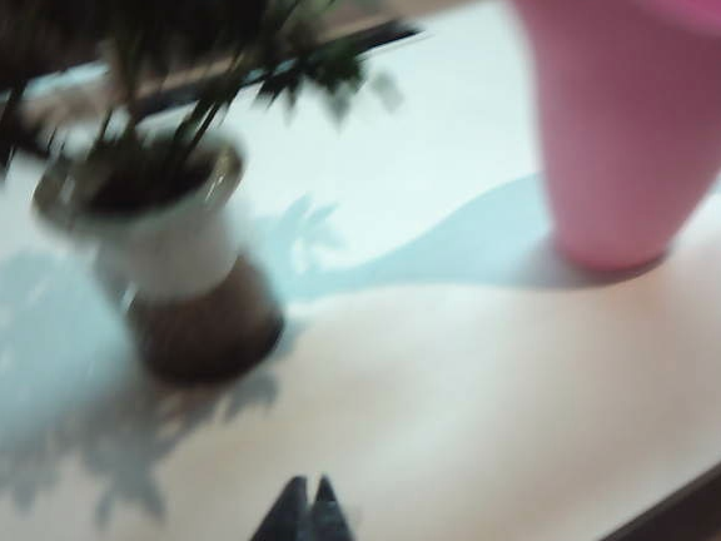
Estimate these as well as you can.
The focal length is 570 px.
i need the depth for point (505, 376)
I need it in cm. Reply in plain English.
The camera sees point (505, 376) at a depth of 35.4 cm.

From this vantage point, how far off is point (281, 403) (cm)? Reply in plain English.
Point (281, 403) has a depth from the camera of 35.4 cm.

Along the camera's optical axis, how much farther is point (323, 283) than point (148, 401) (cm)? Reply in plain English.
The additional distance from the camera to point (323, 283), beyond point (148, 401), is 6.3 cm.

